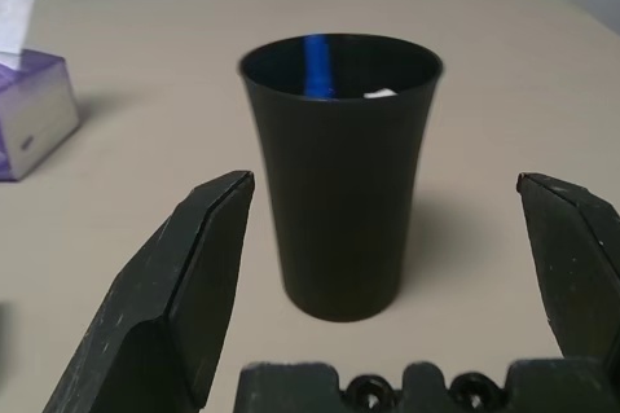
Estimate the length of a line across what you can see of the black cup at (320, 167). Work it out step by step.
Real size ≈ 12.8 cm
Edges: (294, 303), (347, 34)
Apparent size = √((347 - 294)² + (303 - 34)²) = 274 px
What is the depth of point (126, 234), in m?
0.292
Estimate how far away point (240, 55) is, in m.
0.586
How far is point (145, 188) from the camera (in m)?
0.336
